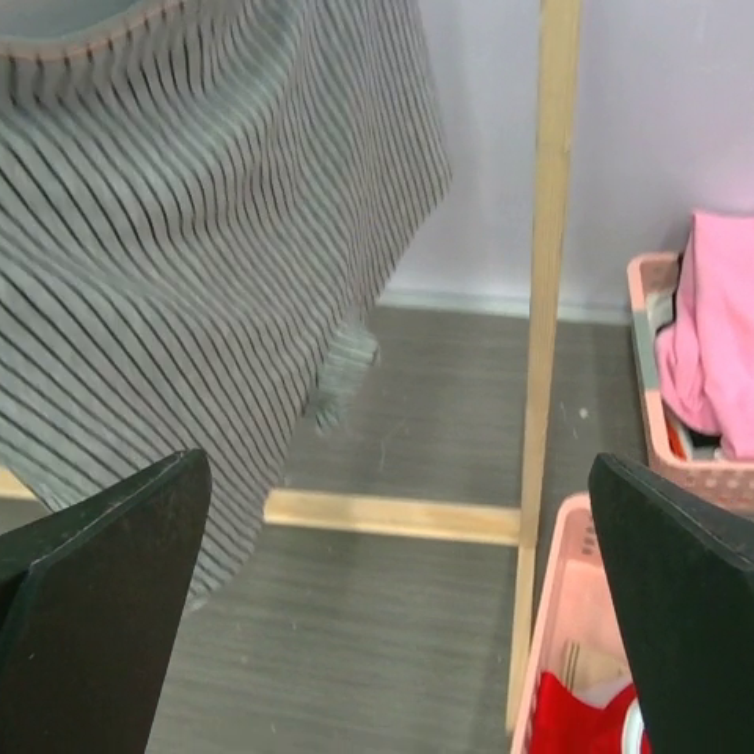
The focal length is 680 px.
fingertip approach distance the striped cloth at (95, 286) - 8 centimetres
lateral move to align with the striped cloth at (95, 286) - 10 centimetres left
